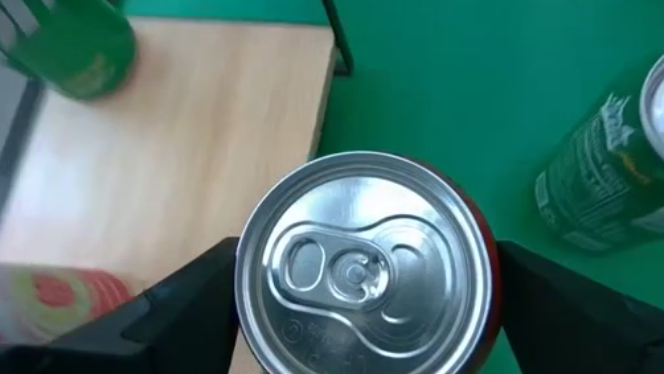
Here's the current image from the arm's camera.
Need depth of the shelf at (168, 140) from the camera.
Answer:
Roughly 25.9 cm.
Say the depth of the point at (31, 324).
Answer:
Roughly 16.7 cm.
Please tell me the depth of the point at (439, 278) as seen from the camera.
Answer:
Roughly 8.6 cm.
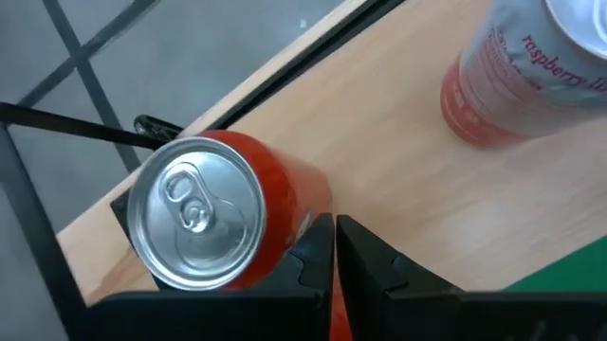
Need depth of the point at (304, 125) from the camera.
Answer:
Roughly 22.3 cm.
Say the depth of the pale raspberry-labelled can at (531, 70).
Answer:
Roughly 9.9 cm.
Please tell me the depth of the point at (61, 22) as seen from the camera.
Answer:
Roughly 140.7 cm.
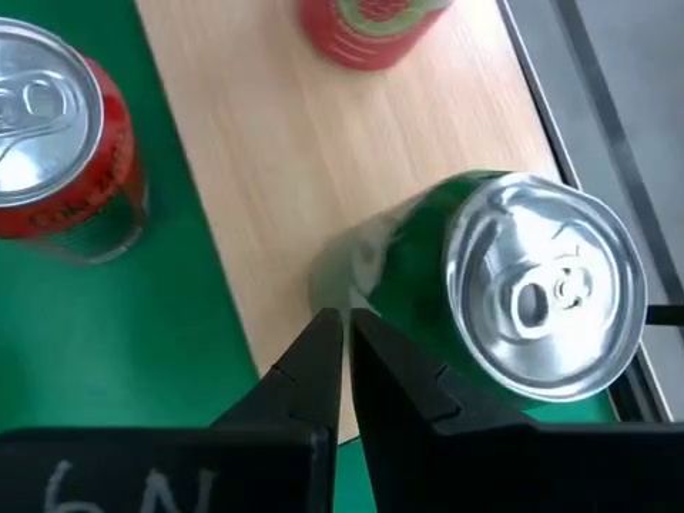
Need depth of the point at (57, 278) from the camera.
Answer:
Roughly 22.4 cm.
Say the depth of the red can at (369, 30).
Answer:
Roughly 19.7 cm.
Please tell me the depth of the green can at (526, 299) as seen from the camera.
Answer:
Roughly 11.1 cm.
